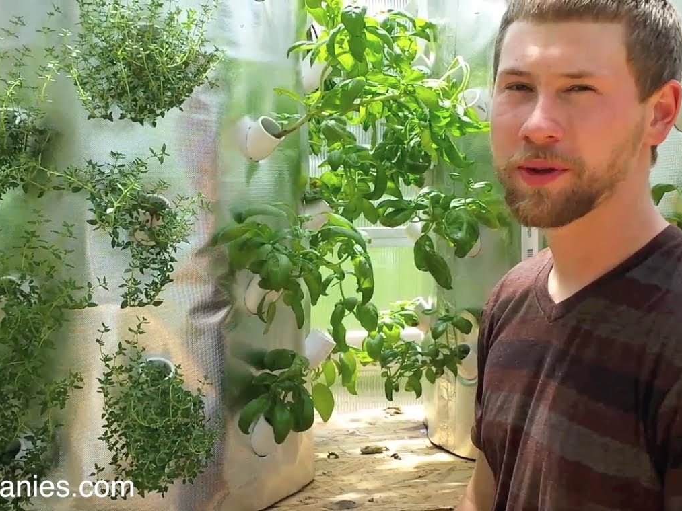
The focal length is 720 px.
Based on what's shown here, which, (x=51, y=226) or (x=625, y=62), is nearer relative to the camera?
(x=625, y=62)

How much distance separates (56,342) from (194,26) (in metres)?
0.52

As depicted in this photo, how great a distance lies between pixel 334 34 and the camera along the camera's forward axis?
1201 millimetres

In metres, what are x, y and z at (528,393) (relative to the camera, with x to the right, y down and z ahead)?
(0.21, 0.15, 0.79)

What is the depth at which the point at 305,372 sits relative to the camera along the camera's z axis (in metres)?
1.31

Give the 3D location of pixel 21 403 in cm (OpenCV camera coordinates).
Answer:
(-47, 22, 106)

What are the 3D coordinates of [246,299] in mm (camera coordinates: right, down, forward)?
(-158, 74, 1216)

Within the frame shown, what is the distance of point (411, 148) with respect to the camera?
54.1 inches

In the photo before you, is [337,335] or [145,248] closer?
[145,248]

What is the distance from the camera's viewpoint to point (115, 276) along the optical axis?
3.62 feet

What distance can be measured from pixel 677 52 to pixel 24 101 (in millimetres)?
875

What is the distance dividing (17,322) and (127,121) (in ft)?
1.10

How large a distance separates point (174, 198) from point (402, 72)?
487mm

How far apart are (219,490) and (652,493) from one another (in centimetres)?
75

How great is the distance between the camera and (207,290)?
1.17 meters

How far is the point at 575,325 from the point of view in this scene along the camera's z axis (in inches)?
29.1

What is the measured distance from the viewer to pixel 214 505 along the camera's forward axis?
3.92 feet

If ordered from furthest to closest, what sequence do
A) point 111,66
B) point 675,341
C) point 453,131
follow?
point 453,131
point 111,66
point 675,341

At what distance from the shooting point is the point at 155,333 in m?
1.13

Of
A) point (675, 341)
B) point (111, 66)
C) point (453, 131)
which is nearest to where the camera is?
point (675, 341)

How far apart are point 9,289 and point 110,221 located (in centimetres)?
18

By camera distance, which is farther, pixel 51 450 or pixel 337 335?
pixel 337 335

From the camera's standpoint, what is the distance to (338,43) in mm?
1276
